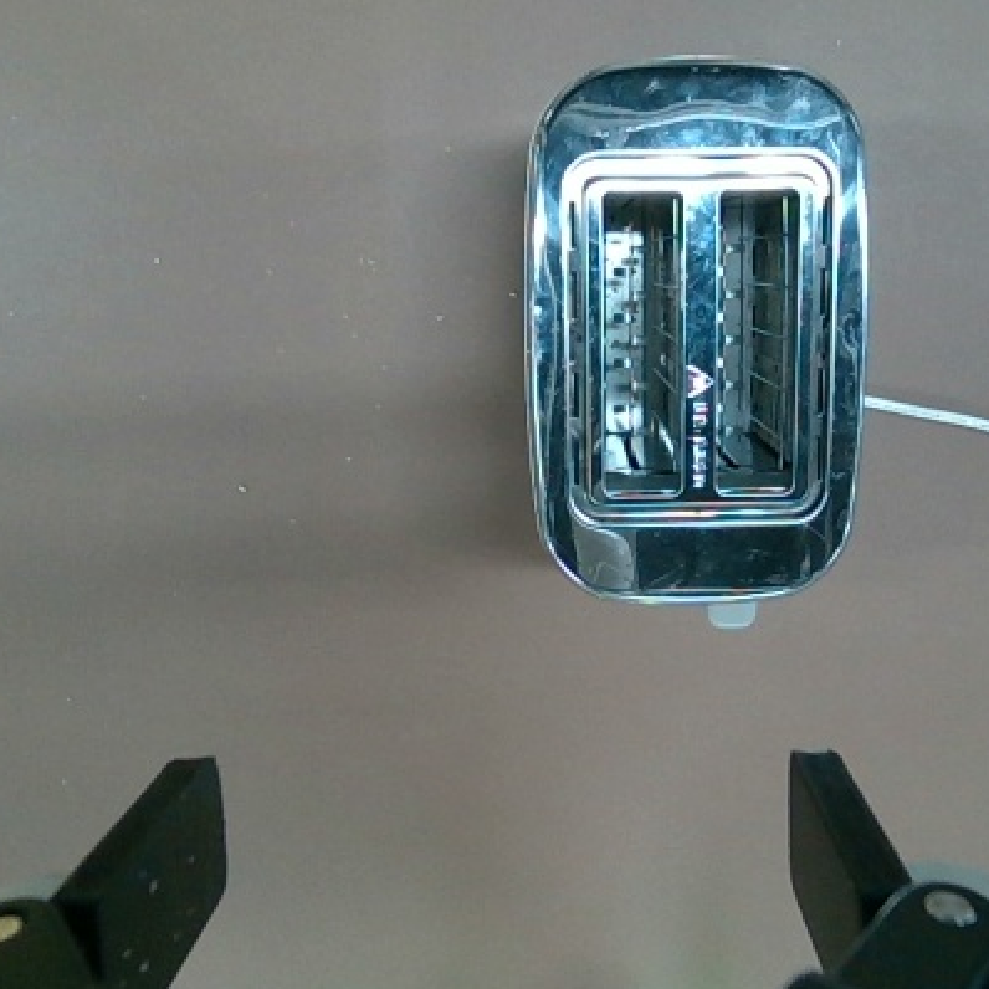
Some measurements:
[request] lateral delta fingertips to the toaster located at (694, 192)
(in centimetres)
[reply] right 6.8
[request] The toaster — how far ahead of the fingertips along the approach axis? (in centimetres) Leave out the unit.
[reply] 27.1
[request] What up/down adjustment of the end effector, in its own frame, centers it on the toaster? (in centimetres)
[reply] up 12.9
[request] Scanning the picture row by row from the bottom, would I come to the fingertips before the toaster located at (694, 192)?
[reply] yes
